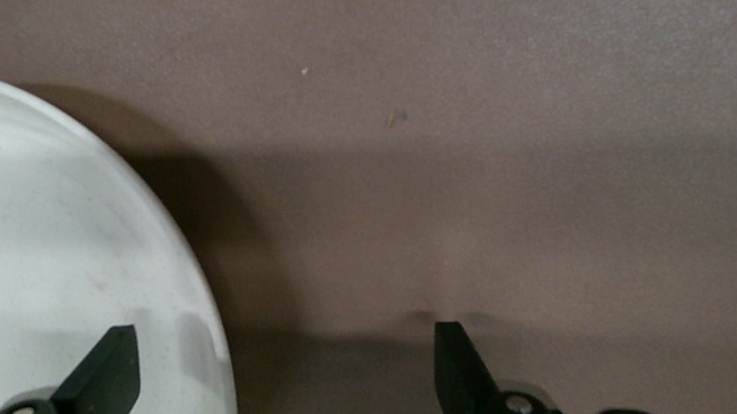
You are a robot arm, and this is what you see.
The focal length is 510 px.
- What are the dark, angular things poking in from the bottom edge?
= The gripper's fingers
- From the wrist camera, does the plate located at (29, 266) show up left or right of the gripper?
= left
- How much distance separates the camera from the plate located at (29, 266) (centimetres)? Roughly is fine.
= 17
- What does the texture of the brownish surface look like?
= It looks mostly plain with a fine, grainy speckle and a couple of tiny specks on it.
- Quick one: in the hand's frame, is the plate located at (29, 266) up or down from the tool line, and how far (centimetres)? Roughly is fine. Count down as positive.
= -2
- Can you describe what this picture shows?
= A round white dish-like object, partly out of view on the left, sits on a brownish surface with shadows across it, while two black gripper fingers reach in from the bottom.
